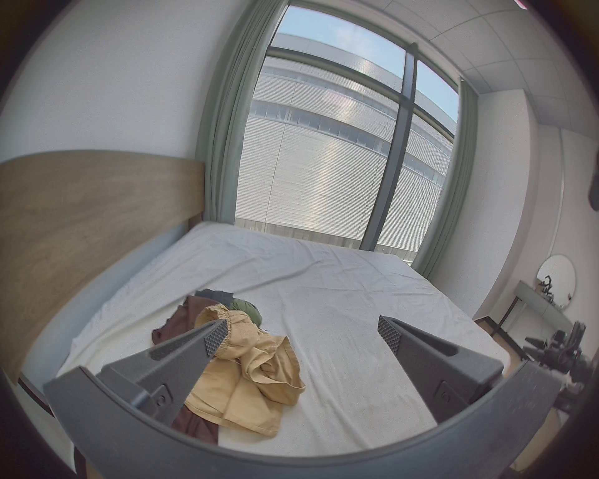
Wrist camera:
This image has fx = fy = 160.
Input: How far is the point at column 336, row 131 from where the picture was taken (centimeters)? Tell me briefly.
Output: 125.5 cm or so.
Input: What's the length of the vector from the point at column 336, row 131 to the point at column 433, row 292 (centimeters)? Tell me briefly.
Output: Approximately 157.0 cm.
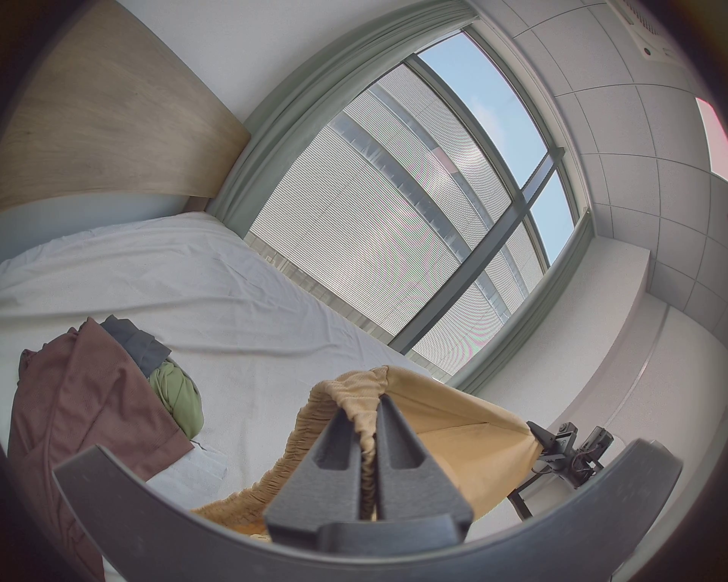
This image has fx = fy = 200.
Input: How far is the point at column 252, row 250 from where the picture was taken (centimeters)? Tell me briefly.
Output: 96.7 cm or so.
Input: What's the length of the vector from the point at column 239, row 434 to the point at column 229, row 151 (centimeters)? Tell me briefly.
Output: Approximately 110.8 cm.
